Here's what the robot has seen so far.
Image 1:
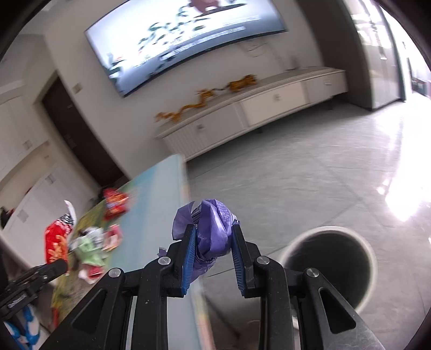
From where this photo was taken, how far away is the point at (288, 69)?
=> About 116.6cm.
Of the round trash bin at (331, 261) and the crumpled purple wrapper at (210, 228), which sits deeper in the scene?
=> The round trash bin.
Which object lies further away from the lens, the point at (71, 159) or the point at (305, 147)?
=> The point at (71, 159).
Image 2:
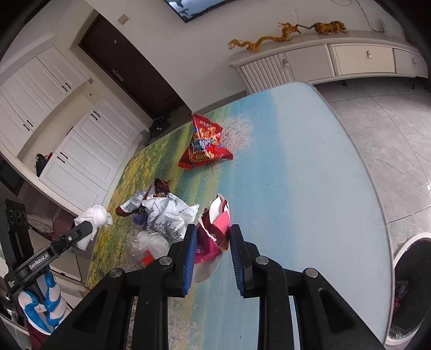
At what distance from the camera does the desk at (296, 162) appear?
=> About 17.6cm.
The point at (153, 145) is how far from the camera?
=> About 45.7cm.
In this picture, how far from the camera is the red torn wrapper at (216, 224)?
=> About 11.8cm.
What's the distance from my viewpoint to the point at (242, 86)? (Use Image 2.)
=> About 114.5cm.
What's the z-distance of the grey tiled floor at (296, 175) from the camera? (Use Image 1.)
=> About 84.8cm.
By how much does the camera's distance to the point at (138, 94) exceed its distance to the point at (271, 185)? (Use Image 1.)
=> About 25.1cm.
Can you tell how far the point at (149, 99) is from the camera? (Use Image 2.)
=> About 199.8cm.
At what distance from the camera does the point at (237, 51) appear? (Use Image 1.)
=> About 104.4cm.
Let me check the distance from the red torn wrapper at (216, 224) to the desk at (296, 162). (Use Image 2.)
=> About 12.5cm.
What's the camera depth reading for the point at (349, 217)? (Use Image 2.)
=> About 11.3cm.
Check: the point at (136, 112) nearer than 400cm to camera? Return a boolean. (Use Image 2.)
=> True
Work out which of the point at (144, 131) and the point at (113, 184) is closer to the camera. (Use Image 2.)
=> The point at (113, 184).
